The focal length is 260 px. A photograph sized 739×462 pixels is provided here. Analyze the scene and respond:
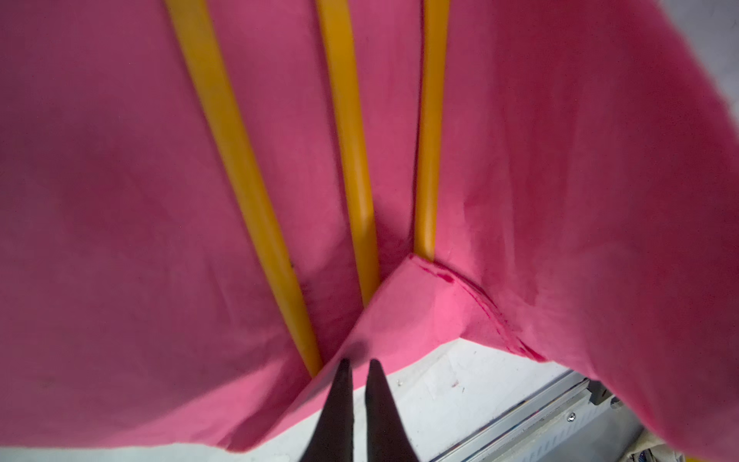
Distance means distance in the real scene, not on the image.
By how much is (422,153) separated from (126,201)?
0.083 meters

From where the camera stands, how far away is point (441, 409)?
16.5cm

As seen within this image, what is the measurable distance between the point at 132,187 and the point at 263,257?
0.035 metres

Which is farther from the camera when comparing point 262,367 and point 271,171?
point 262,367

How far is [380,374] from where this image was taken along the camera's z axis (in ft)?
0.275

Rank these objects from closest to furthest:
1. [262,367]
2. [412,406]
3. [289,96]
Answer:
1. [289,96]
2. [262,367]
3. [412,406]

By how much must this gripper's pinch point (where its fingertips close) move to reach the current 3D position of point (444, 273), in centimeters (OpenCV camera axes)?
(3.4, -3.3, 1.2)

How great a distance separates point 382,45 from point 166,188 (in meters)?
0.067

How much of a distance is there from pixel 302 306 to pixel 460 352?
0.347ft

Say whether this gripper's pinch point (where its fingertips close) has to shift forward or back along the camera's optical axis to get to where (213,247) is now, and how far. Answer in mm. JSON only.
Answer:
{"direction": "back", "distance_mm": 17}

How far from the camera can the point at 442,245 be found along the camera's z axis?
0.348ft

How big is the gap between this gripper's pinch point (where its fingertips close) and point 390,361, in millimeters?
23

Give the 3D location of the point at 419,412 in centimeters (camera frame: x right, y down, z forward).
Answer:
(3.4, 10.4, 15.6)

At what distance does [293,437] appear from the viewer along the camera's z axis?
122mm

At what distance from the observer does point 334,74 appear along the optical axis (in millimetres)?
67

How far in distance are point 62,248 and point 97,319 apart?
0.021 metres

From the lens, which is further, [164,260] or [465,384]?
[465,384]

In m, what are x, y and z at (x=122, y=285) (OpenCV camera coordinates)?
(-0.065, 0.015, 0.071)

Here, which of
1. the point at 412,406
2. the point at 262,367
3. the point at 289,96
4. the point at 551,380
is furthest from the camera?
the point at 551,380

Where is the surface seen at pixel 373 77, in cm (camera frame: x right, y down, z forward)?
(0.3, -4.0, 7.4)

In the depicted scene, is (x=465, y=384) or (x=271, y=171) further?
(x=465, y=384)

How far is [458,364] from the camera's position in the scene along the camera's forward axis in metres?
0.154

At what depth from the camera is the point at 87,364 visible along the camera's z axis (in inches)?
2.90

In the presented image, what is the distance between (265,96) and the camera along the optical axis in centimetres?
6.7

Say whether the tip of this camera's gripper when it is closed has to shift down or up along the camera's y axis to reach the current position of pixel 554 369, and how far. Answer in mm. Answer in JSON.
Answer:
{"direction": "down", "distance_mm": 57}

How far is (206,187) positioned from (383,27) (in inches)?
2.46

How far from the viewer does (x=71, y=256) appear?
0.208ft
